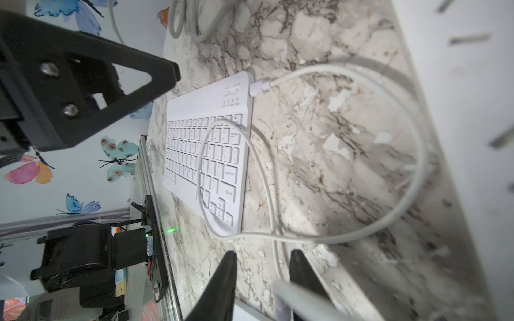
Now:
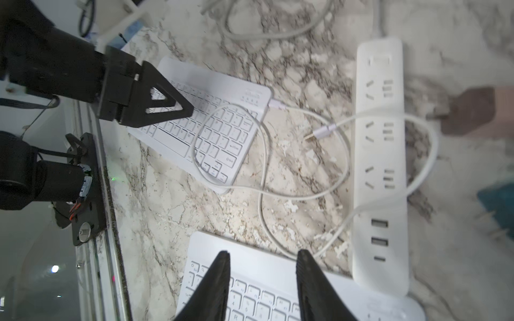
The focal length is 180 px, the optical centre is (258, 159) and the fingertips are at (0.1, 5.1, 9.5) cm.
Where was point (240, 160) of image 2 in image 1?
[239, 189]
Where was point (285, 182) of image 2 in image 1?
[304, 210]
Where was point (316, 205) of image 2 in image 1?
[375, 250]
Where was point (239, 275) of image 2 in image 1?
out of view
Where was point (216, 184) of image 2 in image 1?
[223, 230]
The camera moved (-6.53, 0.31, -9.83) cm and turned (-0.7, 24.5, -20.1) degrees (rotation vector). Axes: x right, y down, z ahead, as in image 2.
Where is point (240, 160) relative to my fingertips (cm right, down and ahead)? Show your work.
In image 1: (239, 189)
Lens distortion: small
With the camera's turn undone = (239, 189) rotated by (0.7, -24.5, 20.1) degrees = (143, 167)
Parallax in x = 143 − 240 = -97 px
Pixels from centre = 143 − 258 = -115 px
Depth = (focal length × move right − pixels from centre × move ahead) ÷ parallax = (180 × (-6.53) − (-115) × (-9.83)) ÷ (-97) = (-1175.4 − 1130.45) ÷ (-97) = -2305.85 ÷ (-97) = 23.8 cm
Right of the camera = (x − centre x) × depth ÷ focal length = (240 − 258) × 23.8 ÷ 180 = -2.4 cm
Down from the camera = (y − centre y) × depth ÷ focal length = (160 − 159) × 23.8 ÷ 180 = 0.1 cm
From the fingertips = (right, down, depth) − fingertips = (-2.4, 0.1, 23.8) − (0.1, 5.1, 9.5) = (-2.5, -5.0, 14.3) cm
Is that point where the fingertips would close? no
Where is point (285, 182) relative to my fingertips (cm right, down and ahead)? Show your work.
In image 1: (304, 210)
Lens distortion: small
With the camera's turn undone = (304, 210) rotated by (0.7, -24.5, 20.1) degrees = (207, 207)
Parallax in x = 207 − 285 = -78 px
Pixels from centre = 207 − 258 = -51 px
Depth = (focal length × move right − pixels from centre × move ahead) ÷ parallax = (180 × (-6.53) − (-51) × (-9.83)) ÷ (-78) = (-1175.4 − 501.33) ÷ (-78) = -1676.73 ÷ (-78) = 21.5 cm
Right of the camera ≈ 3.3 cm
Down from the camera ≈ 2.6 cm
From the fingertips = (right, down, depth) − fingertips = (3.3, 2.6, 21.5) − (0.1, 5.1, 9.5) = (3.2, -2.5, 12.0) cm
Is that point where the fingertips would close? no
